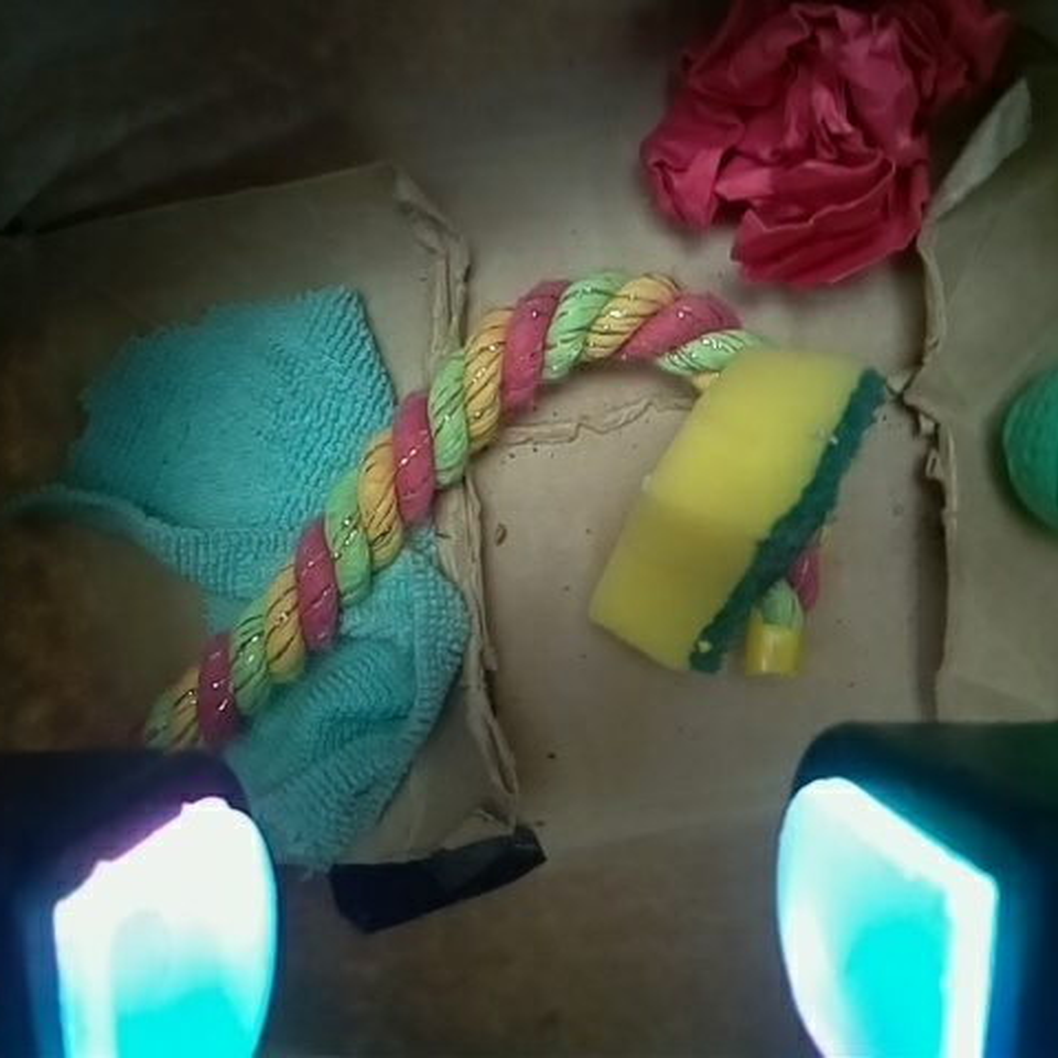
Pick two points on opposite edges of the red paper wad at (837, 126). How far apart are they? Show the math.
Actual span: about 5.0 cm
Edge pixels: (686, 55), (929, 170)
Apparent span = sqrt((929 - 686)^2 + (170 - 55)^2) = 269 px
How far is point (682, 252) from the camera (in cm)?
16.1
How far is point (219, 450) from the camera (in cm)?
16.1
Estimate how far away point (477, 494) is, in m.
0.17
